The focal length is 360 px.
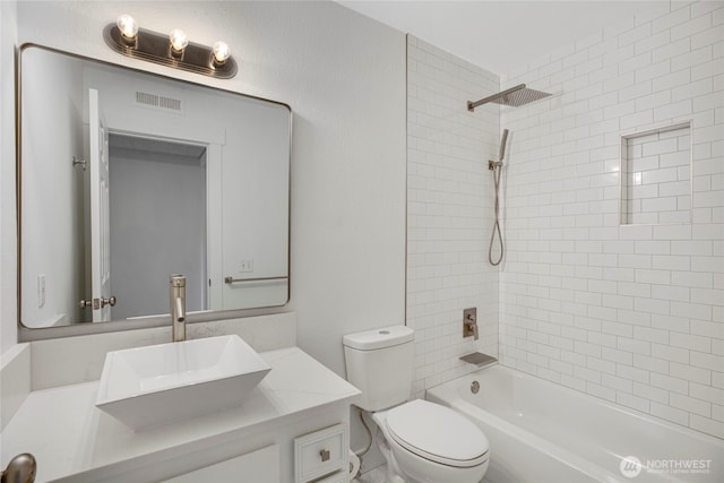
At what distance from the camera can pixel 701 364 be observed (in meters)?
1.82

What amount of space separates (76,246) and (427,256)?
176 cm

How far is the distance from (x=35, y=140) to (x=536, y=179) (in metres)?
2.66

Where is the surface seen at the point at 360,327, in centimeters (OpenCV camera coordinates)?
(-1, 48, 200)

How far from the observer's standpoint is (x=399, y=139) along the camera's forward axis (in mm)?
2166

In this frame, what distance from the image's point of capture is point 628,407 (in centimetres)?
208

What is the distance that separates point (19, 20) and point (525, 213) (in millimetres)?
2747

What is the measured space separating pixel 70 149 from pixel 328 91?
113 centimetres

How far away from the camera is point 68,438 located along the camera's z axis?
931 millimetres

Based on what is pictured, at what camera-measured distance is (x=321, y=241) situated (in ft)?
6.07

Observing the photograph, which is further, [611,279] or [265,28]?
[611,279]

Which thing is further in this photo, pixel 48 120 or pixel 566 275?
pixel 566 275

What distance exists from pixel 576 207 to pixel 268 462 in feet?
7.29

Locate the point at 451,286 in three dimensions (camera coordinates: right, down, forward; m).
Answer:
(0.61, 0.31, 2.45)

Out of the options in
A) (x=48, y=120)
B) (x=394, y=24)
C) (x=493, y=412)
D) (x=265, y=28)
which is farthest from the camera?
(x=493, y=412)

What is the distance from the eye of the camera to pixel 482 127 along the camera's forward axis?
2.62 meters

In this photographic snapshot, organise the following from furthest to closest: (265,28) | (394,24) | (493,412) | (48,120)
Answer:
(493,412)
(394,24)
(265,28)
(48,120)

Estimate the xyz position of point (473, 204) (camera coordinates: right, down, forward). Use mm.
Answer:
(789, -264, 2564)

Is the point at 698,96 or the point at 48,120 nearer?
the point at 48,120

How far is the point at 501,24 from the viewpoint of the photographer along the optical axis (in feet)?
6.92

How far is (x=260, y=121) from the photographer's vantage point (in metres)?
1.64

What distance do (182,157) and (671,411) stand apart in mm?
2723

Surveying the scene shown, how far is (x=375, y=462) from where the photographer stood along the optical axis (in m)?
2.10
